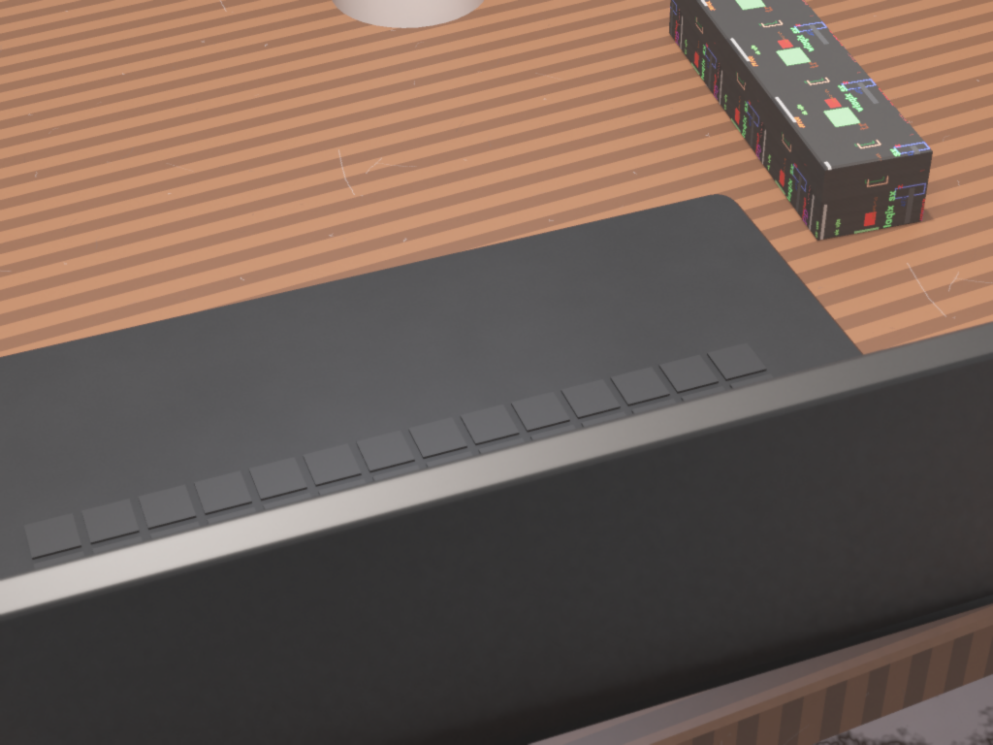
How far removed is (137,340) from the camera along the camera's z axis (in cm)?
68.8

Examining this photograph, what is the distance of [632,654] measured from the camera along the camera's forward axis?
1.650ft

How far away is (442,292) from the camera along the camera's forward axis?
27.84 inches

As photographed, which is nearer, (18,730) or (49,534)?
(18,730)

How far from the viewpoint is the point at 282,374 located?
2.200ft

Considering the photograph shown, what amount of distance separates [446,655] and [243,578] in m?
0.10

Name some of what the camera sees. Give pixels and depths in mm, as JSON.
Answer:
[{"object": "laptop", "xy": [491, 542], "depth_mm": 380}]

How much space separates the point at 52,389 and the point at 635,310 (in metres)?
0.21

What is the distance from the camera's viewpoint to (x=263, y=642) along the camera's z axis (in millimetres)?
389

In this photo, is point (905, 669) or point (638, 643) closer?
point (638, 643)

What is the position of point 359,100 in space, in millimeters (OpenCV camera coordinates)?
(-62, -123, 838)

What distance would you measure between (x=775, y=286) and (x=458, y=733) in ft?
0.85

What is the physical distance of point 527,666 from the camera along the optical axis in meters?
0.48

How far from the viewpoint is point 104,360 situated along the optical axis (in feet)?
2.23

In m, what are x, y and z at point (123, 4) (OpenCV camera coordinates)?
(-0.182, -0.180, 0.911)

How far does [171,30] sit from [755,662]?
18.69 inches

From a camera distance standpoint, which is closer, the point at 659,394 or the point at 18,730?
the point at 18,730

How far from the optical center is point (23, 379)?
2.201ft
